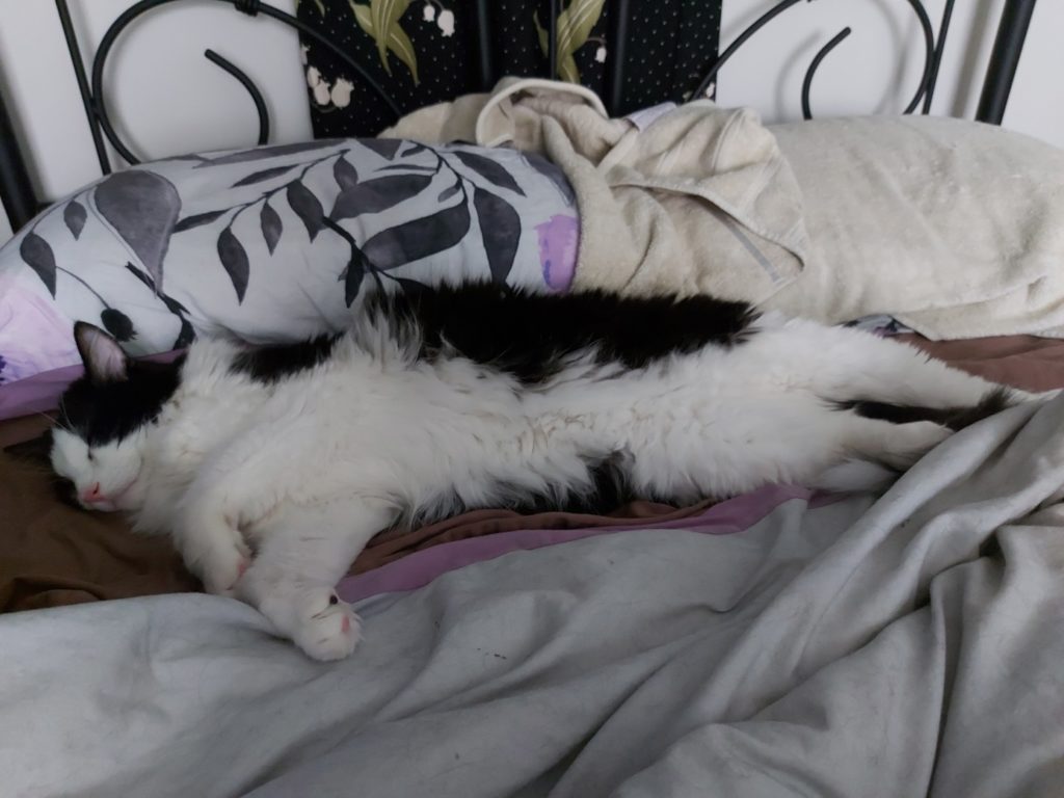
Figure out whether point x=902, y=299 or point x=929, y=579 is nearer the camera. Point x=929, y=579.
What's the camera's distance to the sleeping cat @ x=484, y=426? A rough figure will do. 687 millimeters.
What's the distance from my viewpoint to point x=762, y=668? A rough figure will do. 490 millimeters.
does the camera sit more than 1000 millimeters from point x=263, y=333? No.
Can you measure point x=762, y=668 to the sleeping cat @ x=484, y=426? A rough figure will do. 279 millimeters.
